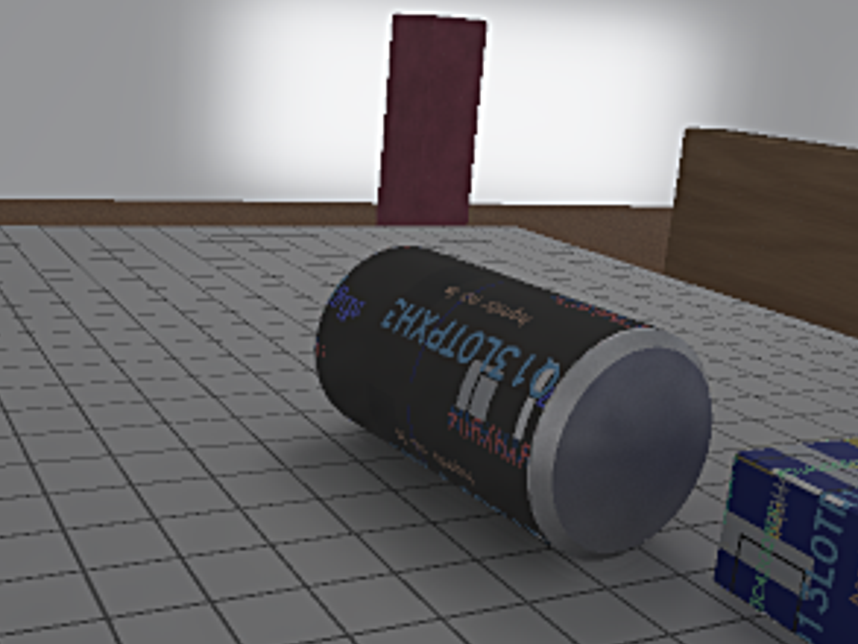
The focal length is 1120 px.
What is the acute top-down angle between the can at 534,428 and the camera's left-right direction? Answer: ~56 deg
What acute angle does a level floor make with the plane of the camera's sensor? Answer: ~76 deg
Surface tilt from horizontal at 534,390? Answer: ~60 deg
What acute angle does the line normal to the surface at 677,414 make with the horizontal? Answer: ~0 deg
